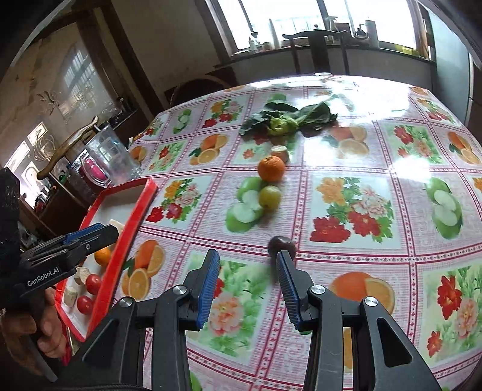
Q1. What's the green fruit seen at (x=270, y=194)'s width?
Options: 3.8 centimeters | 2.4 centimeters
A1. 2.4 centimeters

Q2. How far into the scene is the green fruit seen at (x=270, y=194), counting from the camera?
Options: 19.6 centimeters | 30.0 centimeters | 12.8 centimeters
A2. 19.6 centimeters

